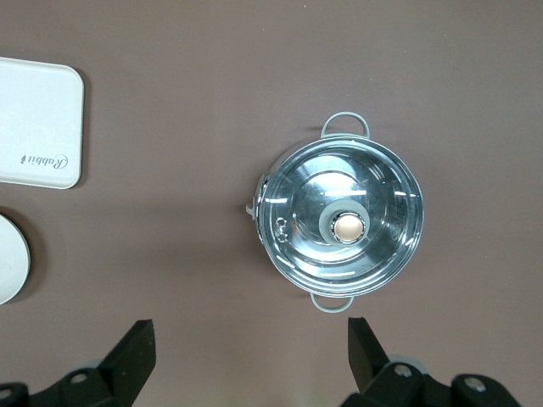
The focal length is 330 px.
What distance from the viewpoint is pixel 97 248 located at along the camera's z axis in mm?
633

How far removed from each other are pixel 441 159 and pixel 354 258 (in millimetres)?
246

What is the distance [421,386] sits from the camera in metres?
0.097

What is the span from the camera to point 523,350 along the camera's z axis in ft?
2.148

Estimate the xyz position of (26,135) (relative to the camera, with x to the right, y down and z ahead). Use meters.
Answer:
(-0.450, -0.127, 0.592)

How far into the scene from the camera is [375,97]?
0.581 metres

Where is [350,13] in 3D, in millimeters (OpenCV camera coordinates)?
(133, -330, 559)

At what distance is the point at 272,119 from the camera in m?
0.590

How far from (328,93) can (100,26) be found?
0.416m

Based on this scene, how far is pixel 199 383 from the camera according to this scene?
67.7cm

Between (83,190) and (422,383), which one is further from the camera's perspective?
(83,190)

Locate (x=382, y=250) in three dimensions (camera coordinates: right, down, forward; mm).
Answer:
(179, 75, 540)

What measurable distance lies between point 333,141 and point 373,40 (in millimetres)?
231

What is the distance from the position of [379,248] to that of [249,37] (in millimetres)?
426

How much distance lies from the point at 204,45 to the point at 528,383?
0.914m

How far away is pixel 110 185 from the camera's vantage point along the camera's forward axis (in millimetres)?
613

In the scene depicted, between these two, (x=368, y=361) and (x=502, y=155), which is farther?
(x=502, y=155)

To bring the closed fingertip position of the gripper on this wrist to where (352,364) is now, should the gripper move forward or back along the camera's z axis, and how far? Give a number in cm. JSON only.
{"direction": "back", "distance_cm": 2.2}

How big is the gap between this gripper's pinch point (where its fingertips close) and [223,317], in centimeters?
52.3

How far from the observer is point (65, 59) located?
0.577m

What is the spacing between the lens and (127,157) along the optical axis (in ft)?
1.981

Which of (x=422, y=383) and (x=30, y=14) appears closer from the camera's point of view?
(x=422, y=383)

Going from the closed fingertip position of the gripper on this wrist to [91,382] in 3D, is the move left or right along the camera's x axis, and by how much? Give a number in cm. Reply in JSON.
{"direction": "left", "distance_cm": 4.6}

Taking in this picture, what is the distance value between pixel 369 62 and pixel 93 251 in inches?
24.50

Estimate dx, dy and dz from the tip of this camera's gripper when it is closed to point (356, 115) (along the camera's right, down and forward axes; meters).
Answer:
(0.133, -0.191, 0.318)
